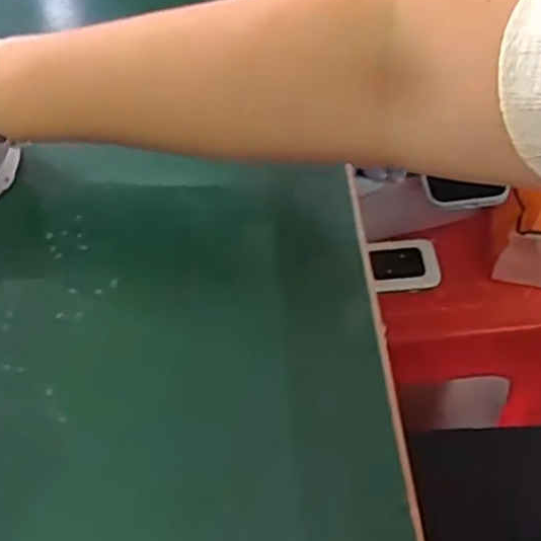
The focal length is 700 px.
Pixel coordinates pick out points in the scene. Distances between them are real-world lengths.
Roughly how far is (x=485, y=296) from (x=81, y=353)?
46.3 centimetres

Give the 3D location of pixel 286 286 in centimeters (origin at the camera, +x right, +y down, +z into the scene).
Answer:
(0.8, 0.8, 38.7)

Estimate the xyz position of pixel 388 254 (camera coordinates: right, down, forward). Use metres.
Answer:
(0.119, -0.017, 0.717)

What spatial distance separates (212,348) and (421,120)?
156 mm

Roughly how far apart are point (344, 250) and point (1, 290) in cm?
19.5

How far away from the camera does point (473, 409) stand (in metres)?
1.071

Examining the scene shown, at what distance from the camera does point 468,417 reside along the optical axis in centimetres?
107.1

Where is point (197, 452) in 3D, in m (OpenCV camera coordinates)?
(-0.037, 0.089, 0.353)

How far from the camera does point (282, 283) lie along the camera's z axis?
388mm

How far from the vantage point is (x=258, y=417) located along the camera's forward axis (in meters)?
0.360

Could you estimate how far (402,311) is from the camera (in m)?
0.698

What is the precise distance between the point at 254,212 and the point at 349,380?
11.6 cm

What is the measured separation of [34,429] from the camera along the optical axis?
1.127ft

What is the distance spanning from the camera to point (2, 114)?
365 millimetres

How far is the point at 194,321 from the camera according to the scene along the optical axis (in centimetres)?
37.7

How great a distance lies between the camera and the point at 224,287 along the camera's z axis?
1.278 feet
